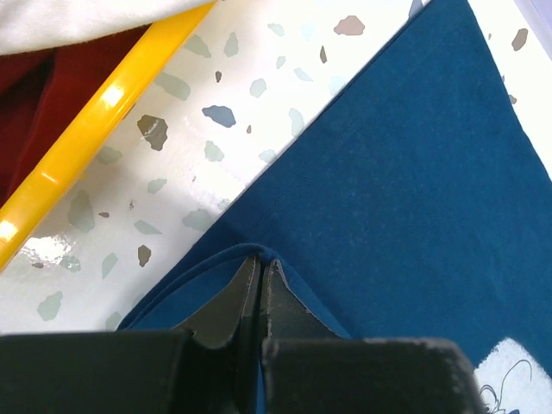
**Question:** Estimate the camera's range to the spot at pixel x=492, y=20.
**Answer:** Close to 25.3 cm.

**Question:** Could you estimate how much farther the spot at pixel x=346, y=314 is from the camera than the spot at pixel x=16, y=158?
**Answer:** By about 8.7 cm.

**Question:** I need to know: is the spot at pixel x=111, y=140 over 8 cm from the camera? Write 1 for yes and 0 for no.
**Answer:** 1

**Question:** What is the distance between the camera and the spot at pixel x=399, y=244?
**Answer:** It's roughly 25.1 cm from the lens.

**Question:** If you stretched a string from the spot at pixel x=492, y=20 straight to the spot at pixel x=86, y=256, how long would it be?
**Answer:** Approximately 32.5 cm.

